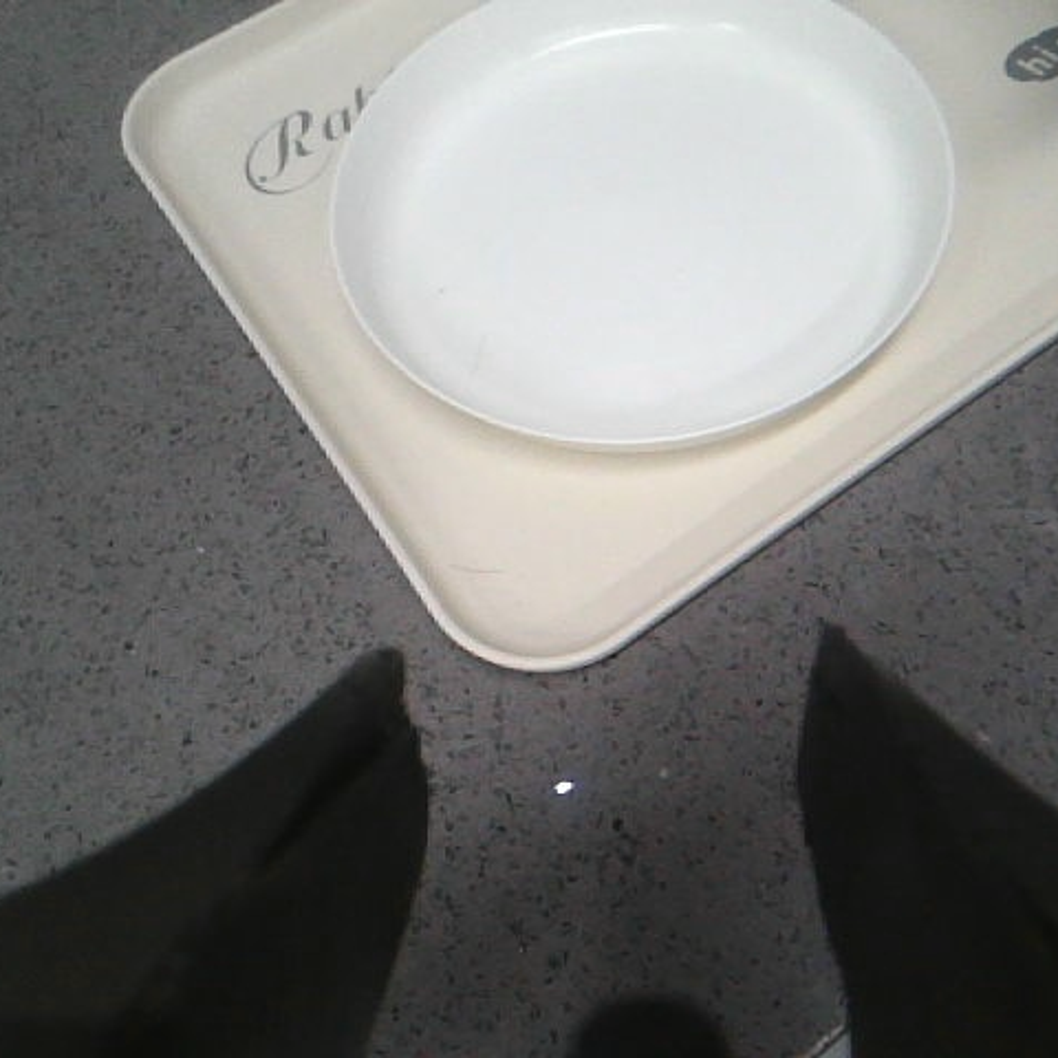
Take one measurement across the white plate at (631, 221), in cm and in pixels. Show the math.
Physical size ≈ 17.9 cm
Edges: (333, 224), (948, 224)
Size in the image = 948 - 333 = 615 px
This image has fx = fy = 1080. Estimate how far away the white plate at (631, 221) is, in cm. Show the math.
Depth = focal length * physical size / size in the image = 1080 * 17.9 / 615 = 31.4 cm
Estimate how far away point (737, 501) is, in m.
0.288
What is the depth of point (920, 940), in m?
0.090
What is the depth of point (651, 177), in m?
0.341
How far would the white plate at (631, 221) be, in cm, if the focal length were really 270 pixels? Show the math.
Depth = focal length * physical size / size in the image = 270 * 17.9 / 615 = 7.9 cm
